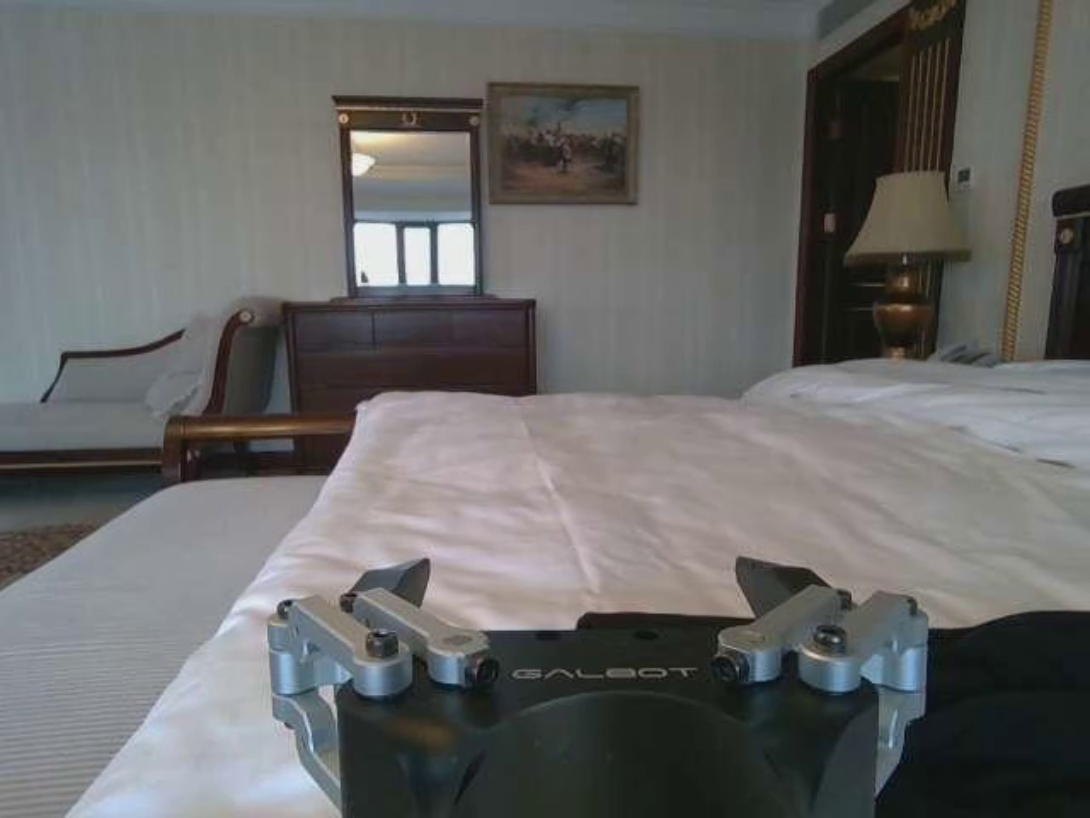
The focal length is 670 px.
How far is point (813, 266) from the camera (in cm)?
371.6
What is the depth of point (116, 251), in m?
3.307
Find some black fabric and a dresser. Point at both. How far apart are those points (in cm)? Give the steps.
Black fabric: pixel (997, 748), depth ≈ 33.0 cm
Dresser: pixel (353, 350), depth ≈ 307.9 cm
Difference across the image ≈ 121.6 cm
Depth difference = 307.9 - 33.0 = 274.9 cm
Straight-line distance = sqrt(difference across the image^2 + depth difference^2) = sqrt(121.6^2 + 274.9^2) = 300.6 cm
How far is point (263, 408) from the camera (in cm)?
332.4
